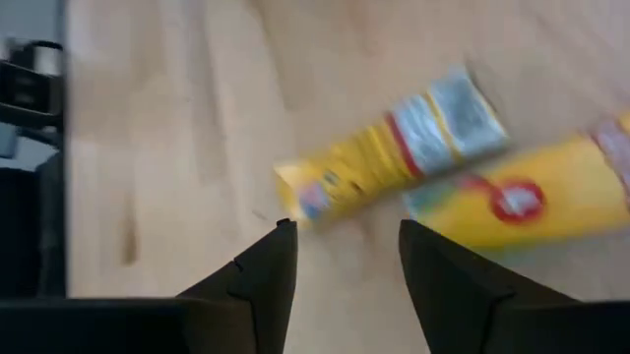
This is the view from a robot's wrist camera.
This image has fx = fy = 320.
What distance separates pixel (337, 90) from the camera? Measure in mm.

Estimated at 164 mm.

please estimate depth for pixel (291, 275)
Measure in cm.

That's 9.2 cm.

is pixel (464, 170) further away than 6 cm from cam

Yes.

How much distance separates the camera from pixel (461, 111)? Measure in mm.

Somewhere near 112 mm.

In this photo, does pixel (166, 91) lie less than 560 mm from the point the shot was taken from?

Yes.

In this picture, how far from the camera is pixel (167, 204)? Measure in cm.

Depth: 22.0 cm.

